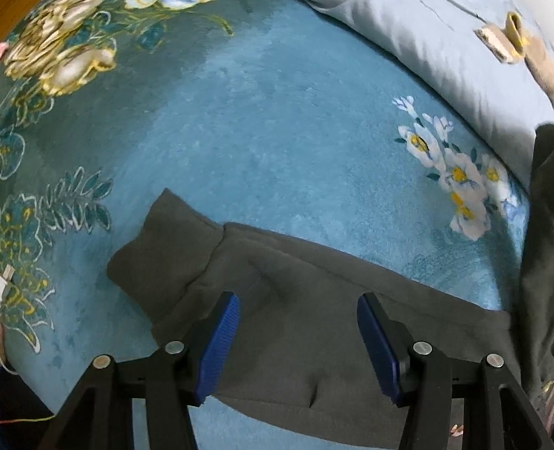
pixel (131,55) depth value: 8 in
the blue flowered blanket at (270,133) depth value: 9 in
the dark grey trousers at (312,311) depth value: 8 in
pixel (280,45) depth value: 9 in
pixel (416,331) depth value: 8 in
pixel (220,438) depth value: 7 in
